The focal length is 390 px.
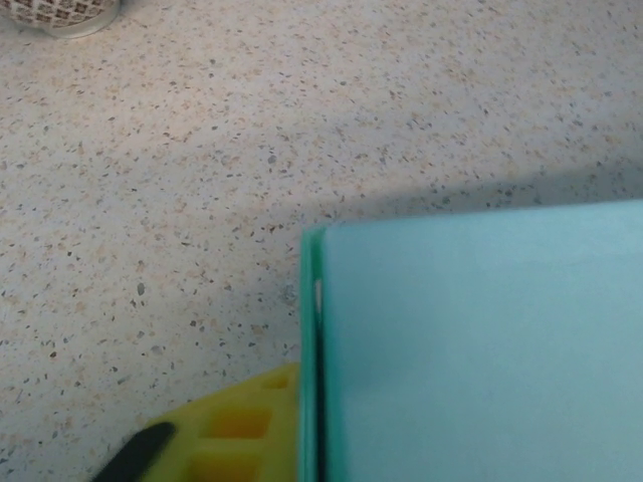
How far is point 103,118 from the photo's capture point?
0.703ft

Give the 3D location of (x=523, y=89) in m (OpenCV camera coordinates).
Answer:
(0.108, -0.080, 0.206)

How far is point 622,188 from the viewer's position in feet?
0.578

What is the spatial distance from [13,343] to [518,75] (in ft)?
0.900

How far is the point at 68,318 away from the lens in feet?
0.535

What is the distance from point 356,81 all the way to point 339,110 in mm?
24

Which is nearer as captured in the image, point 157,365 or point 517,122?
point 157,365

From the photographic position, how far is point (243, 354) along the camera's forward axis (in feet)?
0.500

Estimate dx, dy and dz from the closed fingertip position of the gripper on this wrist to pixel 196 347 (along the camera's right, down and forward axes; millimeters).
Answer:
(-51, 8, 62)

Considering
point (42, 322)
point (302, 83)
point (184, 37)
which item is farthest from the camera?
point (184, 37)

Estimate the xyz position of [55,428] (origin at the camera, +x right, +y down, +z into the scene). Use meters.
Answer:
(-0.099, 0.070, 0.144)

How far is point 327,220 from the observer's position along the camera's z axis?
0.178 metres

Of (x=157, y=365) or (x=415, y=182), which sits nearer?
(x=157, y=365)

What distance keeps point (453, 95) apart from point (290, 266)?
0.127 meters

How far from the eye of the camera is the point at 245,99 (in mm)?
214

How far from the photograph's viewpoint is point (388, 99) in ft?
0.684

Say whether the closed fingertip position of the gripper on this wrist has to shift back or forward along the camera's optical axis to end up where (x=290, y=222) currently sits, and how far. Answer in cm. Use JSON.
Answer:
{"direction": "forward", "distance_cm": 8.5}

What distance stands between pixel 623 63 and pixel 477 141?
0.100m

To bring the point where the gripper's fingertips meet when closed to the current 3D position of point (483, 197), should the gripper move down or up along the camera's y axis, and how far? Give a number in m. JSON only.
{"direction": "up", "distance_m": 0.054}

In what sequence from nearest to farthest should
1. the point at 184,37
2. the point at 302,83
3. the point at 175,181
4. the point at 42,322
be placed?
1. the point at 42,322
2. the point at 175,181
3. the point at 302,83
4. the point at 184,37

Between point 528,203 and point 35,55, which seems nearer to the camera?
point 528,203

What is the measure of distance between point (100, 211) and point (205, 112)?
7.4 cm

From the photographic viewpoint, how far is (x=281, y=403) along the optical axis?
0.069 metres

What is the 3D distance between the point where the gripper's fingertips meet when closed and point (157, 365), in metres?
0.090

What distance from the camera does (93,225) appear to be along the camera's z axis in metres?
0.183

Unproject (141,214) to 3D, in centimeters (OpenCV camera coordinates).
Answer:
(-8.5, -1.2, 18.5)

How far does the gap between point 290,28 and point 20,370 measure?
22.5 cm
